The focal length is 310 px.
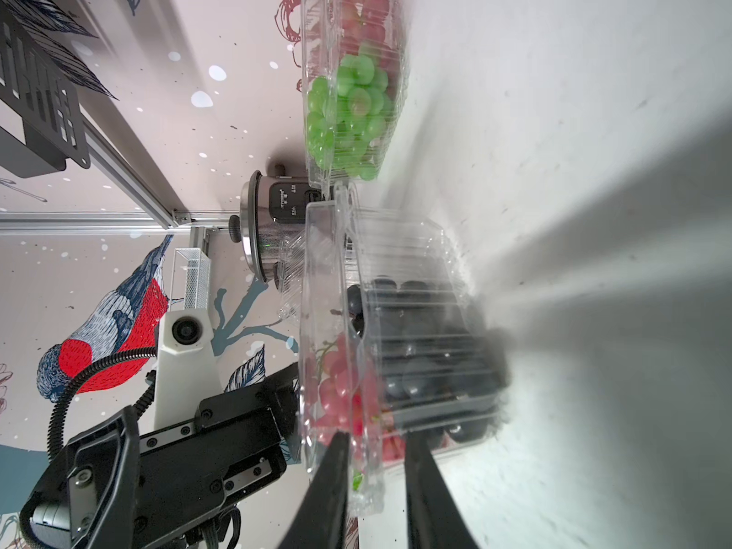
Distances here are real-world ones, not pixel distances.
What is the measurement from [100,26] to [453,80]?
468 millimetres

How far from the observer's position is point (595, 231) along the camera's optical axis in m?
0.08

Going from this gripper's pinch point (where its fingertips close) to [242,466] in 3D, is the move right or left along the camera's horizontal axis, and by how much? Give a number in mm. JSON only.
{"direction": "left", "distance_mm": 95}

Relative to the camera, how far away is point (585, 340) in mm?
83

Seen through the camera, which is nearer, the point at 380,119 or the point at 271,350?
the point at 380,119

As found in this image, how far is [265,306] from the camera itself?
0.79m

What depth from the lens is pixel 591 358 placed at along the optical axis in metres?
0.08

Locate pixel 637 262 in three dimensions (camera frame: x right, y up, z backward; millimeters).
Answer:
(61, 2, -68)

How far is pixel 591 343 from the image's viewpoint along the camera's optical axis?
0.269 feet

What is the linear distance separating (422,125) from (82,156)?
0.40 m

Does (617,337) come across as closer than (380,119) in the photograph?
Yes

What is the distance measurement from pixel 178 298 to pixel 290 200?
1.327 ft

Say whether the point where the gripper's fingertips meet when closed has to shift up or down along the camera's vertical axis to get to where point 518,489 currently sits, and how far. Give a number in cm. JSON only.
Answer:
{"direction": "down", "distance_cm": 2.6}

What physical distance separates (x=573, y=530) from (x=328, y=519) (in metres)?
0.08

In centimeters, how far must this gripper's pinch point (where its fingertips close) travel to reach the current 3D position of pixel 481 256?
8.2

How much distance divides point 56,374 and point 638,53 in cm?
100.0

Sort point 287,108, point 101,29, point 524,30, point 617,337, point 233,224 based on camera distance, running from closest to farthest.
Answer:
1. point 617,337
2. point 524,30
3. point 101,29
4. point 287,108
5. point 233,224

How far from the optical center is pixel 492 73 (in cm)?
11.7

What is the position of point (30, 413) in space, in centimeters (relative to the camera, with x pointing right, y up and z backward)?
(-70.8, -27.3, -67.4)

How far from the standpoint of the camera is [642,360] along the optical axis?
0.224 ft

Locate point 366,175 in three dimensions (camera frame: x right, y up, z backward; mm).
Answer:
(1, 101, -336)

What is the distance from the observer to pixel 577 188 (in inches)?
3.24

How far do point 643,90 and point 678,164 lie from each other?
18 millimetres

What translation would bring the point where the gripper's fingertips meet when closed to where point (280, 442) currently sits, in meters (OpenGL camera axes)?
(-0.072, -0.076, -0.156)

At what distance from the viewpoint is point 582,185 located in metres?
0.08

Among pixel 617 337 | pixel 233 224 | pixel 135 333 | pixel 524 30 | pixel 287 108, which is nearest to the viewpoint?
pixel 617 337

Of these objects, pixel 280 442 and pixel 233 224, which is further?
pixel 233 224
